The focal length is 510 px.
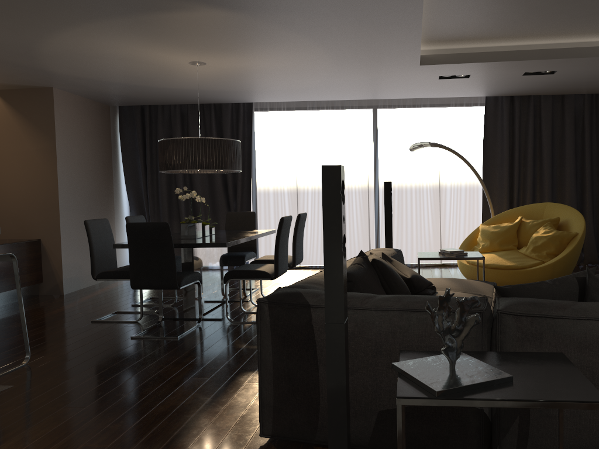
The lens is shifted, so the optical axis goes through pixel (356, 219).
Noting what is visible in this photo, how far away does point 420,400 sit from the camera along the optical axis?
4.96 feet

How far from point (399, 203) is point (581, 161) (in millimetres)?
2735

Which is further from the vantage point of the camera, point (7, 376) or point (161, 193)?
point (161, 193)

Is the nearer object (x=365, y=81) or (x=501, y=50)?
(x=501, y=50)

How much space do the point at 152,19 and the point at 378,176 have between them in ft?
14.7

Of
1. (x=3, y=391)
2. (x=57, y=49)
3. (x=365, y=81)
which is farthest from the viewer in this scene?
(x=365, y=81)

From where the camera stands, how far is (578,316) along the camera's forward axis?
2.02 m

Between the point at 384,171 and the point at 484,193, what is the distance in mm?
1526

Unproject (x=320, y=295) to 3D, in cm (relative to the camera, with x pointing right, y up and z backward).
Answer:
(-16, -36, -240)

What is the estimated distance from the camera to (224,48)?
15.3ft

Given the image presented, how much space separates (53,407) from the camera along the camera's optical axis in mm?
2889

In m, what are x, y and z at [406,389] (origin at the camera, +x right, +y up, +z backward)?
(0.15, -0.52, -1.57)

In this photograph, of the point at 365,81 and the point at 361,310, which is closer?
the point at 361,310

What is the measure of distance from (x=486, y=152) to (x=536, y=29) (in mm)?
2743

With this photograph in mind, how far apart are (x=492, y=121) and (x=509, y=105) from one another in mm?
319

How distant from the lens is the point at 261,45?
4.61 m

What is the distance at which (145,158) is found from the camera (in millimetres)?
7783

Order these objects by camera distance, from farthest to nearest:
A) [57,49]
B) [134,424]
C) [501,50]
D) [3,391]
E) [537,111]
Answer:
[537,111] → [501,50] → [57,49] → [3,391] → [134,424]

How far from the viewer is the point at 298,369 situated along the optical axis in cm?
230

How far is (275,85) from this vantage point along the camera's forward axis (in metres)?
6.27

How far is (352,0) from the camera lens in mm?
3574

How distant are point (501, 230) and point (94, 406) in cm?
458

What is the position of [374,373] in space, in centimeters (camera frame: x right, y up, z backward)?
(8, -66, -219)
